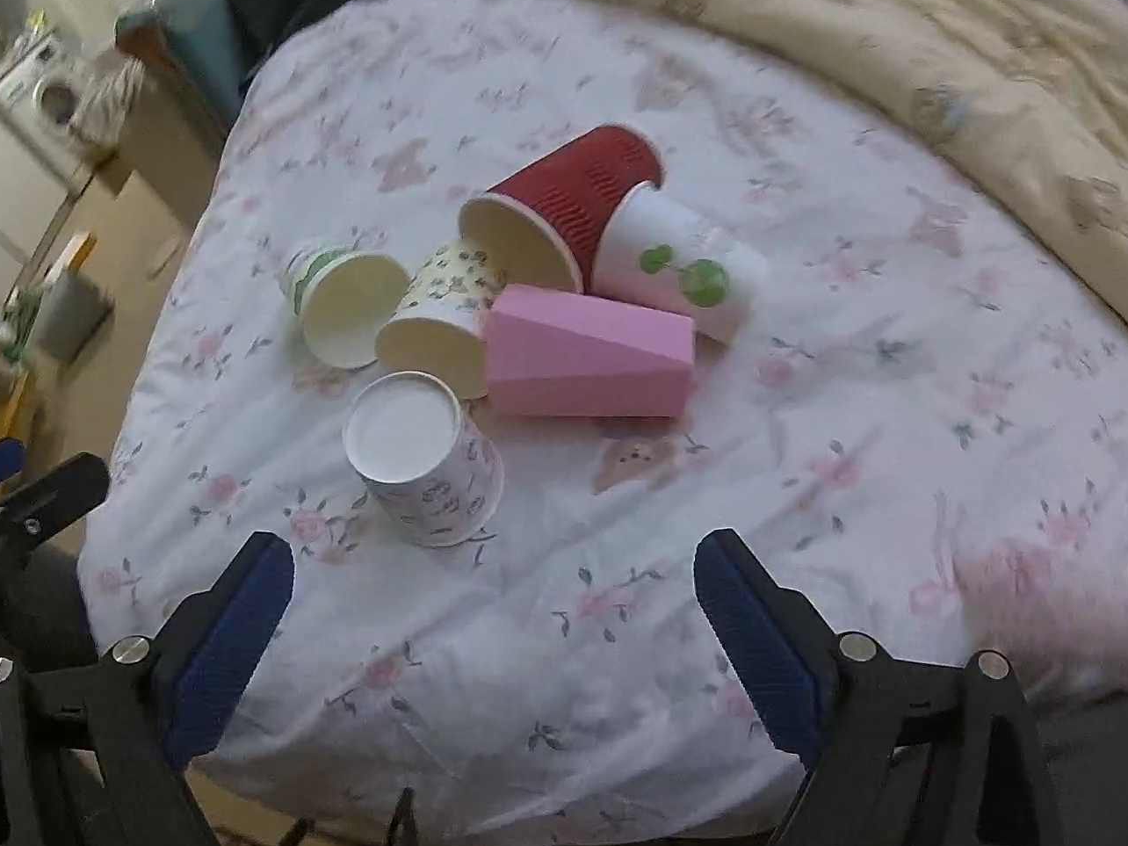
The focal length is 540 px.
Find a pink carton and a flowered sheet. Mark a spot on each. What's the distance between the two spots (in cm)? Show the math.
Pink carton: pixel (560, 353), depth ≈ 24.5 cm
Flowered sheet: pixel (927, 401), depth ≈ 22.1 cm
Offset across the image ≈ 20.3 cm
Depth offset = 24.5 − 22.1 = 2.4 cm
Distance = √(offset across the image² + depth offset²) = √(20.3² + 2.4²) = 20.4 cm
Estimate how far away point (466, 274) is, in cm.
28.2
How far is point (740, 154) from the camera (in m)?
0.349
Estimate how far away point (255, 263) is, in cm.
40.6
